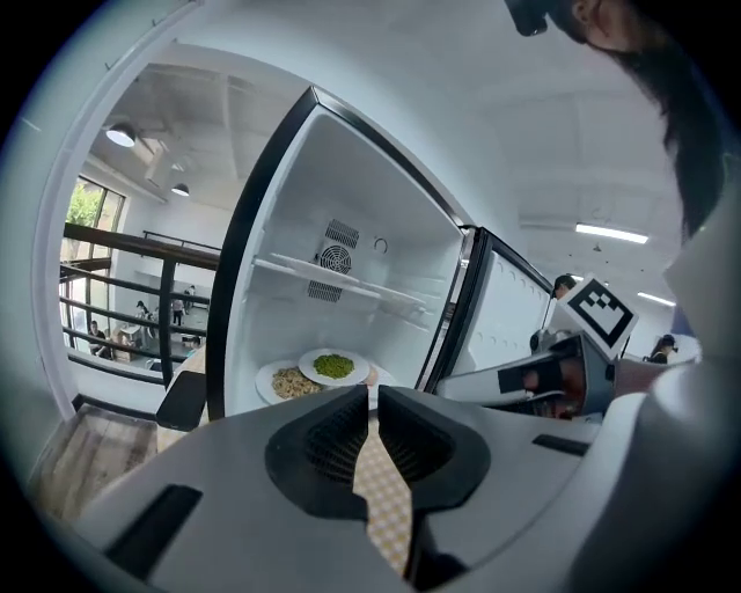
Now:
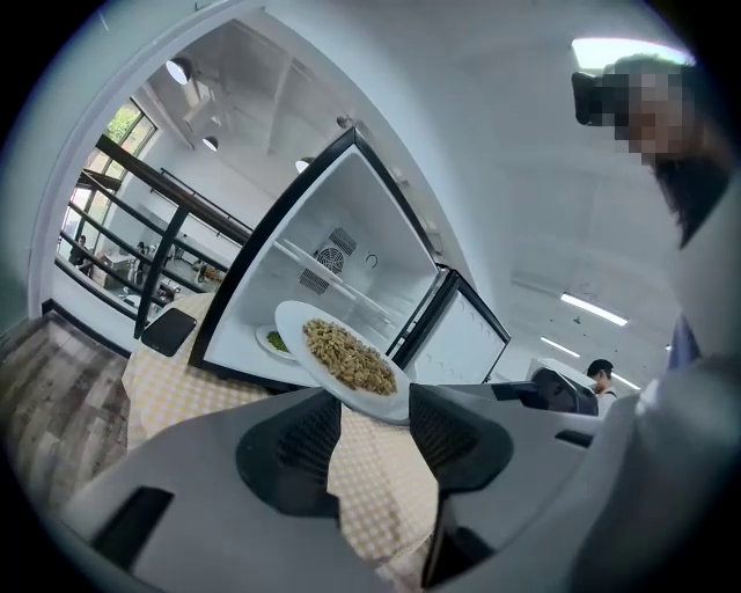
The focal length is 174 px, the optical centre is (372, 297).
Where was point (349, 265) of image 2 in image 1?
[357, 259]
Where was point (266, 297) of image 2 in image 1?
[278, 325]
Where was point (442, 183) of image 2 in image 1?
[422, 145]
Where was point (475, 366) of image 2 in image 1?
[526, 330]
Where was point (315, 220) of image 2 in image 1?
[303, 220]
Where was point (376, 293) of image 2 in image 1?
[399, 282]
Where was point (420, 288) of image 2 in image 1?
[448, 261]
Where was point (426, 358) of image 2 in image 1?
[478, 337]
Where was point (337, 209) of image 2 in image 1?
[323, 199]
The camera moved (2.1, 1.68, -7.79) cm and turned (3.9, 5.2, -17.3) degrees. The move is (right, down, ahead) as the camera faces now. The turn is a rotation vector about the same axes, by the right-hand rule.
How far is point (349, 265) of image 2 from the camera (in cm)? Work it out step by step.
In image 1: (357, 259)
Lens distortion: small
With the camera's turn undone = (357, 259) rotated by (-3.9, -5.2, 17.3) degrees = (352, 266)
Shift in x = 352 - 349 = 3 px, too small to triangulate
Estimated depth: about 53.6 cm
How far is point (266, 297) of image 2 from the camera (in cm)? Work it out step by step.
In image 1: (278, 325)
Lens distortion: too large to triangulate
Estimated depth: about 42.3 cm
